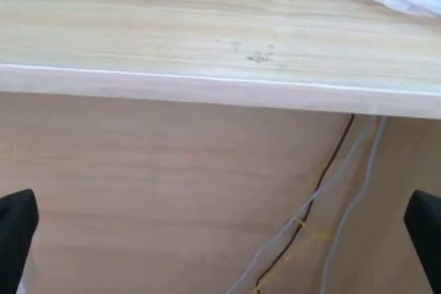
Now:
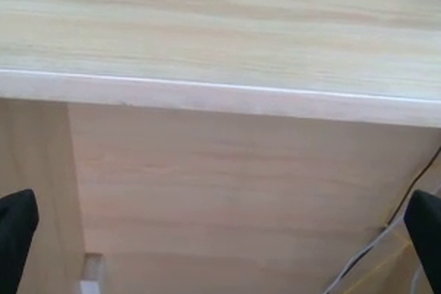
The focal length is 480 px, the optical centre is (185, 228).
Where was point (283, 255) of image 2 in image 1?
[205, 247]
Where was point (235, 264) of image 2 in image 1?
[159, 256]
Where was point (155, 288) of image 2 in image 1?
[84, 282]
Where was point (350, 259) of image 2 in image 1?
[272, 251]
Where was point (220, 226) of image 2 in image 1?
[137, 218]
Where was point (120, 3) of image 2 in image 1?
out of view
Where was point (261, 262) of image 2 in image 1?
[184, 255]
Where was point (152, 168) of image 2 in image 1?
[59, 160]
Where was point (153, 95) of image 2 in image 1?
out of view
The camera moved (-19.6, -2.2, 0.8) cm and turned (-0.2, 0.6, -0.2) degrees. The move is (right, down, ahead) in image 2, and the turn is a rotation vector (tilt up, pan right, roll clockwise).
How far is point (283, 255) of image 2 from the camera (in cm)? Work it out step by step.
In image 1: (205, 247)
Lens distortion: small
Without the rotation = (205, 247) rotated by (0.2, -0.6, 0.2) degrees = (200, 245)
Parallax in x = 200 − 283 = -83 px
Pixels from centre = 200 − 185 = 15 px
Depth = (focal length × move right − pixels from centre × move ahead) / parallax = (480 × (-19.6) − 15 × 0.8) / (-83) = (-9408 − 12) / (-83) = -9420 / (-83) = 113.5 cm
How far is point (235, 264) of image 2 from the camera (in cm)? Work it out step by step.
In image 1: (159, 256)
Lens distortion: small
Without the rotation = (159, 256) rotated by (0.2, -0.6, 0.2) degrees = (154, 254)
Parallax in x = 154 − 235 = -81 px
Pixels from centre = 154 − 185 = -31 px
Depth = (focal length × move right − pixels from centre × move ahead) / parallax = (480 × (-19.6) − (-31) × 0.8) / (-81) = (-9408 − (-24.8)) / (-81) = -9383.2 / (-81) = 115.8 cm
